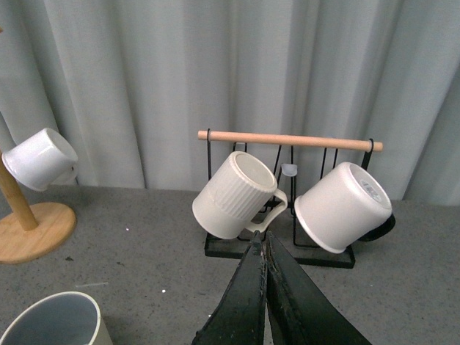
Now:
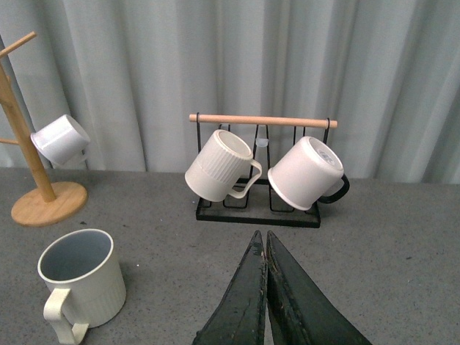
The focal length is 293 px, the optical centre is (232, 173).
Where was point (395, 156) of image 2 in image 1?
[434, 174]
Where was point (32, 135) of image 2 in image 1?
[4, 155]
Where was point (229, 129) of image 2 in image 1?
[246, 148]
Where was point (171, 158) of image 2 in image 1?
[174, 174]
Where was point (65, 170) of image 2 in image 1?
[51, 186]
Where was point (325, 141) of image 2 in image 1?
[365, 166]
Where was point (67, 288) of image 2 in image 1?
out of view
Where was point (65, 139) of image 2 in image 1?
[46, 160]
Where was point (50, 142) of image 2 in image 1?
[26, 165]
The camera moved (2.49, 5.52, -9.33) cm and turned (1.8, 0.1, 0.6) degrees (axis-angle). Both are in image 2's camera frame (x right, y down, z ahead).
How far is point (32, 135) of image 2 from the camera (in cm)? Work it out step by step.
Same point in image 1: (4, 155)
Lens distortion: small
Without the rotation = (4, 155) rotated by (-1.8, -0.1, -0.6) degrees = (3, 167)
Parallax in y = 167 − 135 = 32 px
Pixels from centre = 167 − 173 = -6 px
Depth = (focal length × move down − pixels from centre × move ahead) / parallax = (293 × 5.52 − (-6) × (-9.33)) / 32 = (1617.36 − 55.98) / 32 = 1561.38 / 32 = 48.8 cm
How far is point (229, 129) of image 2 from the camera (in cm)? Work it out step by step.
Same point in image 1: (246, 148)
Lens distortion: small
Without the rotation = (246, 148) rotated by (-1.8, -0.1, -0.6) degrees = (245, 157)
Parallax in y = 157 − 129 = 28 px
Pixels from centre = 157 − 173 = -16 px
Depth = (focal length × move down − pixels from centre × move ahead) / parallax = (293 × 5.52 − (-16) × (-9.33)) / 28 = (1617.36 − 149.28) / 28 = 1468.08 / 28 = 52.4 cm
